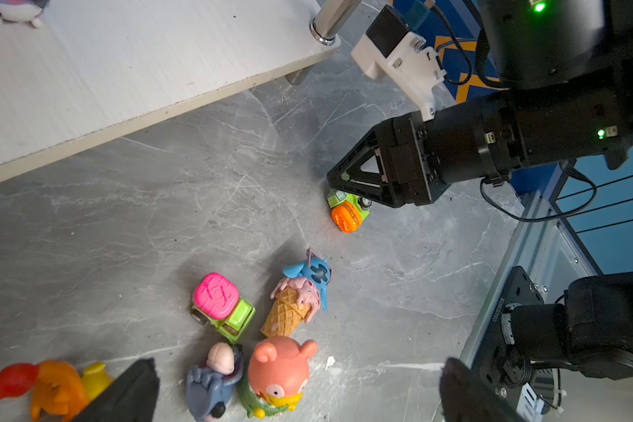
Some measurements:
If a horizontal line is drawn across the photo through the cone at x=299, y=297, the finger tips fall below it.
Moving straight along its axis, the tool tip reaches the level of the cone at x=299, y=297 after 5in.
